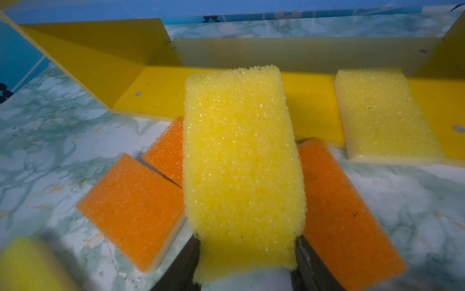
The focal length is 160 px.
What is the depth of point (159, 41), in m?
0.35
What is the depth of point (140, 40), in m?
0.31
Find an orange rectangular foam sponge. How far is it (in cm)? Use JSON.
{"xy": [133, 204], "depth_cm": 17.4}
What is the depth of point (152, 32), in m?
0.33
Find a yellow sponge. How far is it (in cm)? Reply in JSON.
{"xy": [244, 195], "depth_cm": 8.7}
